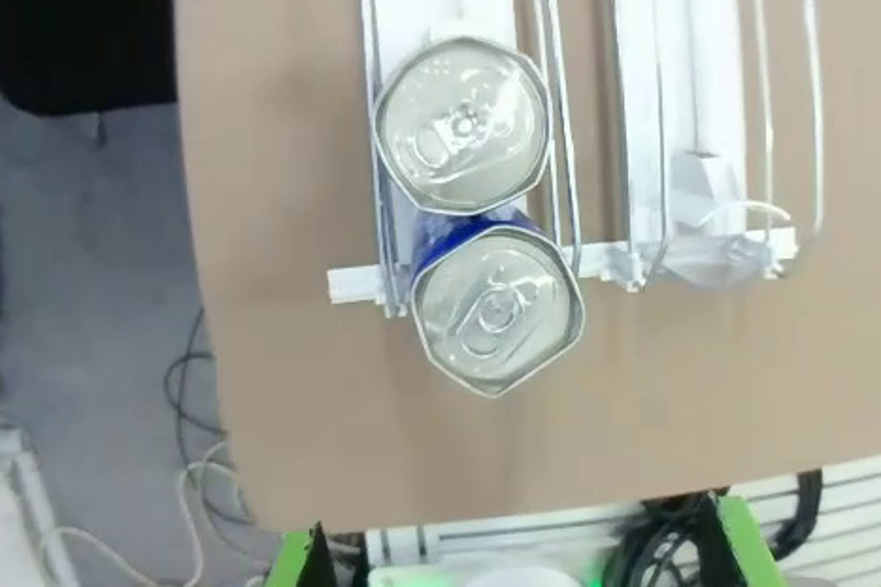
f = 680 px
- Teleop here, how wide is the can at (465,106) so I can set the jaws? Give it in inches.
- That'd be about 1.9 inches.
